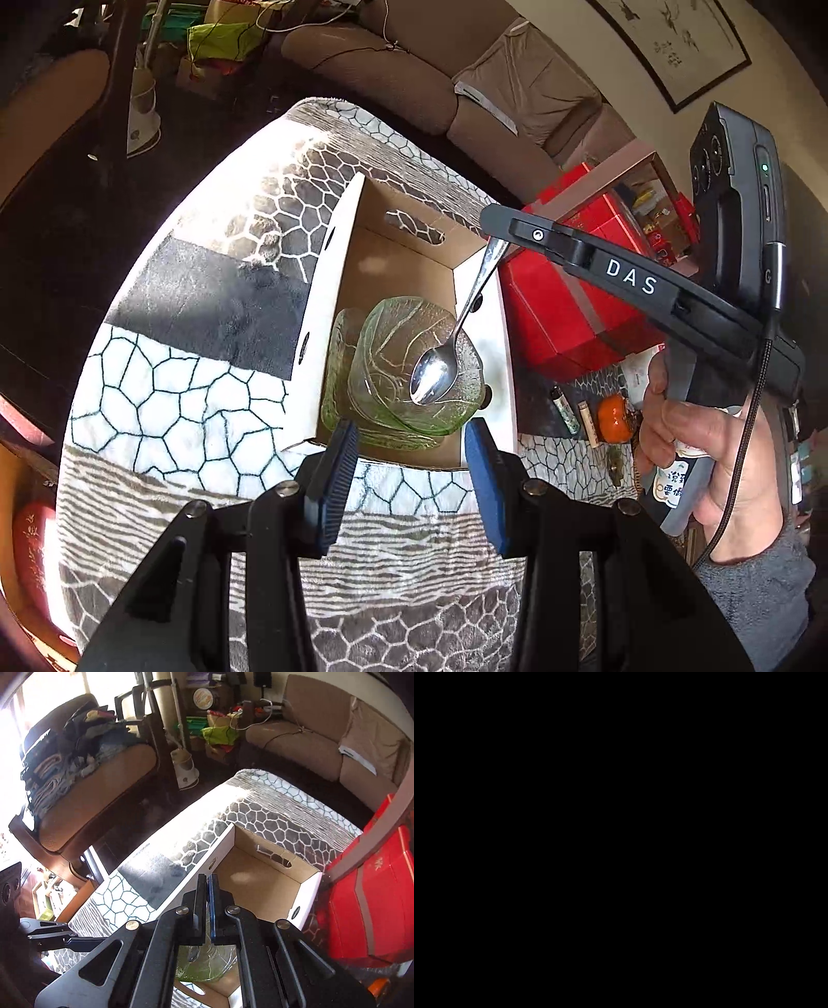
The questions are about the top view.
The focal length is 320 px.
1. the open cardboard box at pixel <404, 259> further from lens than the small stick-like tube at pixel <587, 424>
Nope.
2. Give the depth of the orange persimmon-shaped jar at pixel <613, 419> relative to the camera.
Around 0.461 meters.
3. Depth of the point at <594, 212> from the viewer?
Around 0.284 meters.
4. How far does the camera sit from the point at <320, 474>?
Around 0.086 meters.
5. Which of these is closer to the viewer: the metal spoon at pixel <433, 375> or the lighter at pixel <564, 413>?
The metal spoon.
6. From the camera's point of view, is the red octagonal box at pixel <575, 300> or the sofa at pixel <393, 81> farther away?
The sofa.
